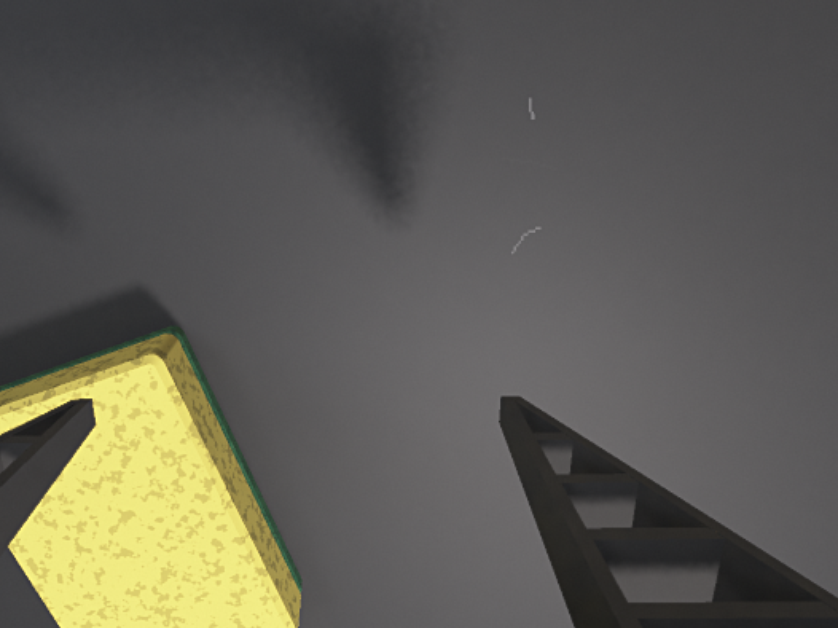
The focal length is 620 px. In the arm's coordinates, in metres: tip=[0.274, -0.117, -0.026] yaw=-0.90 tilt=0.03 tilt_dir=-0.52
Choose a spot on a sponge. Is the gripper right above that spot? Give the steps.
Sponge: at (145, 517)
Spot straight below the gripper: (311, 318)
Error right in the image ≈ -0.049 m
Error up in the image ≈ -0.052 m
Image right, in the arm's axes = (cos(yaw), sin(yaw)) = (cos(-0.90), sin(-0.90)) = (0.622, -0.783)
Image up, in the arm's axes = (-sin(yaw), cos(yaw)) = (0.783, 0.622)
Move = error right · image right + error up · image up = -0.049 · (0.622, -0.783) + (-0.052) · (0.783, 0.622) = (-0.071, 0.006) m
Target = tip + move = (0.274, -0.117) + (-0.071, 0.006) = (0.203, -0.111) m
Distance to move = √((-0.071)² + 0.006²) = 0.071 m
Lined up (within 0.02 m)? 0.071 ≥ 0.02, so no
